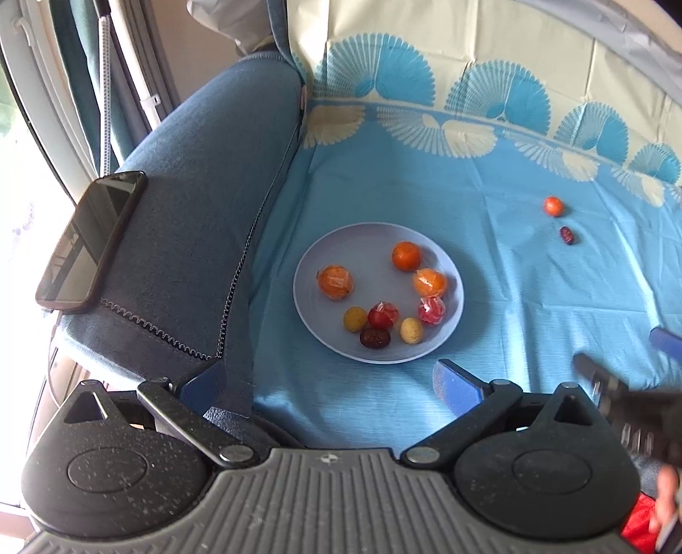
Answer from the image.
Could you tell me the width of the small orange fruit @ 406,256? Reply in plain English. Measured across, the small orange fruit @ 406,256 comes to 3.7 cm.
Give me the width of the plate, please. Reply in plain English. The span of the plate from edge to edge is 19.4 cm.
Find the real distance, not the image one, between the small orange fruit @ 406,256 and the plate @ 361,247. Reply in plain English. Going straight from the small orange fruit @ 406,256 to the plate @ 361,247 covers 6.0 cm.
